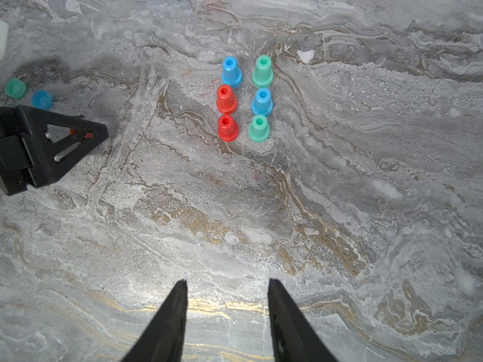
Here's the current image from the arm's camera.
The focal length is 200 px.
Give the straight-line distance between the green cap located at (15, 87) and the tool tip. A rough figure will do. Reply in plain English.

Something like 406 millimetres.

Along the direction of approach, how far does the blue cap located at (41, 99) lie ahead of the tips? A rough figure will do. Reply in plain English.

The blue cap located at (41, 99) is 238 millimetres ahead.

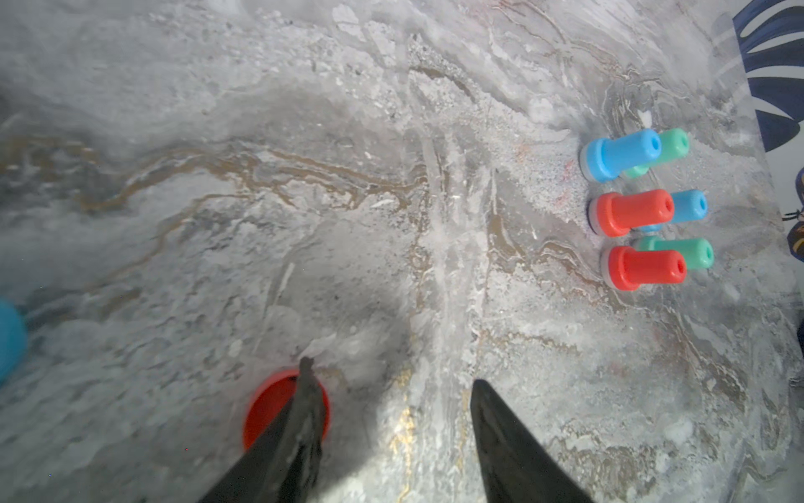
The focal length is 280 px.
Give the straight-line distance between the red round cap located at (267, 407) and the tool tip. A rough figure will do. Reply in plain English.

Something like 41 millimetres.

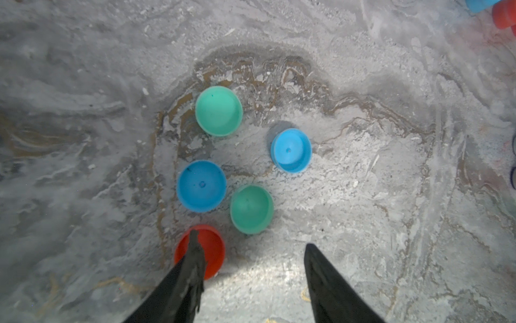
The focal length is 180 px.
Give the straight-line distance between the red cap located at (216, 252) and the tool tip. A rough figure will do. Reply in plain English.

Something like 23 millimetres.

